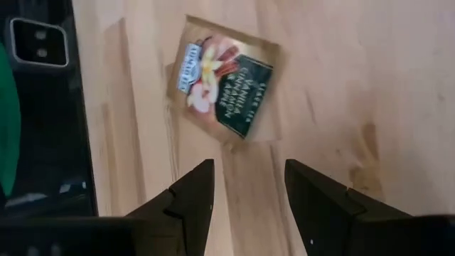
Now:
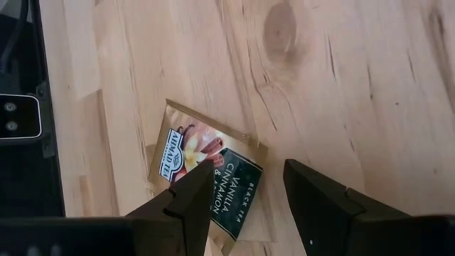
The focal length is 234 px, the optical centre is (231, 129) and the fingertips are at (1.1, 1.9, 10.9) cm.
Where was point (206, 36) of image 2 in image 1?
out of view
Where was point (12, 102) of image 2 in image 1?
[41, 31]
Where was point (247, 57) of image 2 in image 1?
out of view
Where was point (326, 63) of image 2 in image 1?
out of view
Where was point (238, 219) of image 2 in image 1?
[247, 119]
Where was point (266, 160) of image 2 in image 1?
[277, 59]
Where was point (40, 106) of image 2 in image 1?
[66, 38]
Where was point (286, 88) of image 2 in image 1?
out of view
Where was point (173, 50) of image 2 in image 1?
out of view
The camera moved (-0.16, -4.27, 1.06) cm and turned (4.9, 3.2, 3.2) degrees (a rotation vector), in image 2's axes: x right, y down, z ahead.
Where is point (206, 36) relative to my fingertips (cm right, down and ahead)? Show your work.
In image 1: out of view, so can't triangulate
Depth by eye ≈ 13.8 cm
Right of the camera = (x - centre x) * depth / focal length = (206 - 231) * 13.8 / 234 = -1.5 cm
Down from the camera = (y - centre y) * depth / focal length = (36 - 129) * 13.8 / 234 = -5.5 cm
From the fingertips = (right, down, depth) - fingertips = (-1.5, -5.5, 13.8) - (1.1, 1.9, 10.9) = (-2.6, -7.4, 2.9) cm
Would the fingertips close on that exact spot? no
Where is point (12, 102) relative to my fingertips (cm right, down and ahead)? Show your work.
In image 1: (41, 31)
Lens distortion: small
With the camera's turn undone = (41, 31) rotated by (-4.9, -3.2, -3.2) degrees = (20, 61)
Disparity in y = 61 - 102 = -41 px
Pixels from centre = 61 - 129 = -68 px
Depth = (focal length * move down - pixels from centre * move ahead) / disparity = (234 * (-4.27) - (-68) * 1.06) / (-41) = (-999.18 - (-72.08)) / (-41) = -927.1 / (-41) = 22.6 cm
Right of the camera ≈ -21.5 cm
Down from the camera ≈ -2.6 cm
From the fingertips = (right, down, depth) - fingertips = (-21.5, -2.6, 22.6) - (1.1, 1.9, 10.9) = (-22.6, -4.5, 11.7) cm
Would the fingertips close on that exact spot? no
